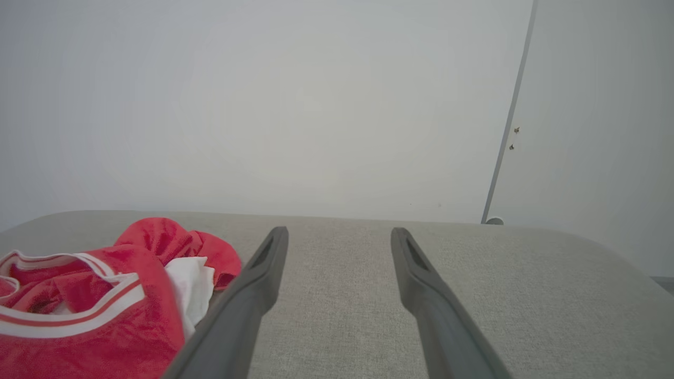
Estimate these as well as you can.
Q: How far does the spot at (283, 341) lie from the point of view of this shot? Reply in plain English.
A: It's about 23cm away.
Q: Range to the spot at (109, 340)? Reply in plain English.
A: I'd estimate 17cm.
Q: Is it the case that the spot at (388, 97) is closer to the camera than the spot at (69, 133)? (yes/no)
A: yes
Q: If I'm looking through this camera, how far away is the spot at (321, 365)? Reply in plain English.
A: I'd estimate 21cm.
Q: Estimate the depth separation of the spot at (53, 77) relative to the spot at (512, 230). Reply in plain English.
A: The spot at (53, 77) sits 14cm further back.
